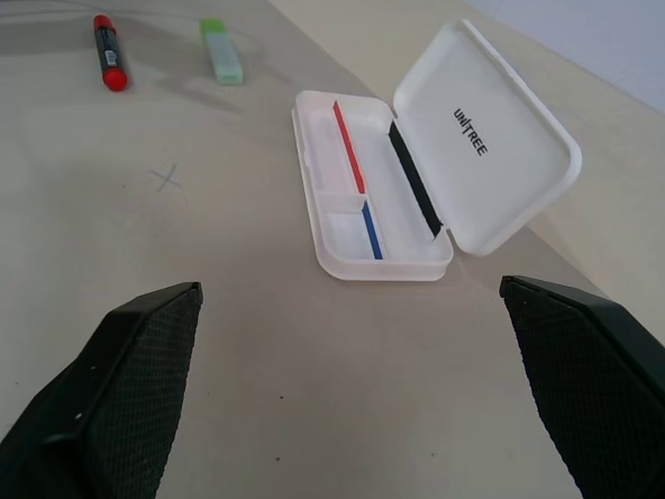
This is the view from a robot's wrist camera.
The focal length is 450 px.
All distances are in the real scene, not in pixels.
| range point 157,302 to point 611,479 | 3.1 in |
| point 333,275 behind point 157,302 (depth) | 6.1 in |
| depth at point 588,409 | 2.8 in |
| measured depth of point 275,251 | 9.5 in |
